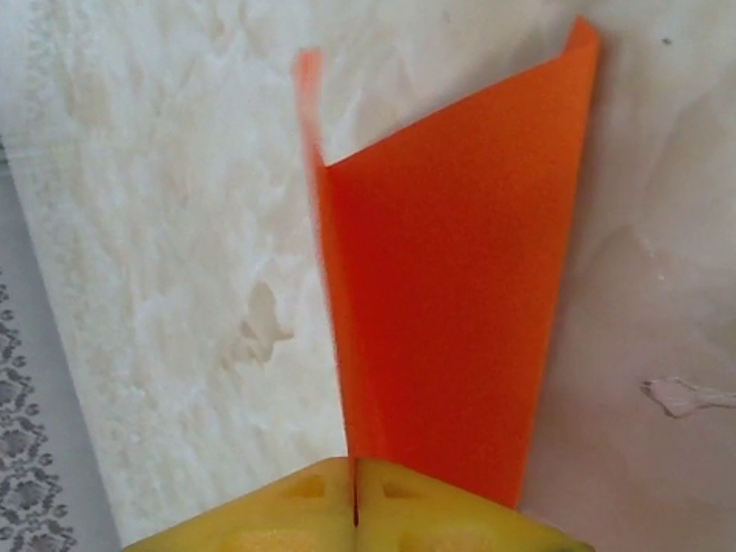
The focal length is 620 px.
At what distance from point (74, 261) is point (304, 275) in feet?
1.274

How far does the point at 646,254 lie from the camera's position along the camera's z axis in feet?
0.351

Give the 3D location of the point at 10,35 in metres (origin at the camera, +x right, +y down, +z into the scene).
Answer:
(-0.327, -0.220, 0.539)

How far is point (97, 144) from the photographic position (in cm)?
37.5

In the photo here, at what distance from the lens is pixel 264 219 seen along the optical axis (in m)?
0.217

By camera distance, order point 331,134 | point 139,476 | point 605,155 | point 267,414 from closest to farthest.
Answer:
point 605,155 → point 331,134 → point 267,414 → point 139,476

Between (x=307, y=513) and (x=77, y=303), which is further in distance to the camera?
(x=77, y=303)

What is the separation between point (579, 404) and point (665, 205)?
1.77 inches

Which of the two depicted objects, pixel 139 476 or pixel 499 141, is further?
pixel 139 476

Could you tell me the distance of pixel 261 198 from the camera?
21.6 centimetres

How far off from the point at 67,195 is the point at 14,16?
16.8 centimetres

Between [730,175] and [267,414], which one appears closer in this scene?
[730,175]

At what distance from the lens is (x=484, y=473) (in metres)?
0.141

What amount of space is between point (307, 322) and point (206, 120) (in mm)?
93

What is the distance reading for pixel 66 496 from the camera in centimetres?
67.7

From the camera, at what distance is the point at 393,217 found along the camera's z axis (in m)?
0.141

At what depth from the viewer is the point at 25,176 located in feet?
2.081

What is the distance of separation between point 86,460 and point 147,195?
502mm

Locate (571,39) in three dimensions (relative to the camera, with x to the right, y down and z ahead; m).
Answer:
(0.036, -0.042, 0.108)

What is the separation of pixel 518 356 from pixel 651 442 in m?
0.029

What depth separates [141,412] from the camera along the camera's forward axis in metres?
0.435

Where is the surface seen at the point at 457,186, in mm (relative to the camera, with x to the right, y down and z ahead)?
(19, -19, 129)

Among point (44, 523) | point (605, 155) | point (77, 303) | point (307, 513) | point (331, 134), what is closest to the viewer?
point (307, 513)
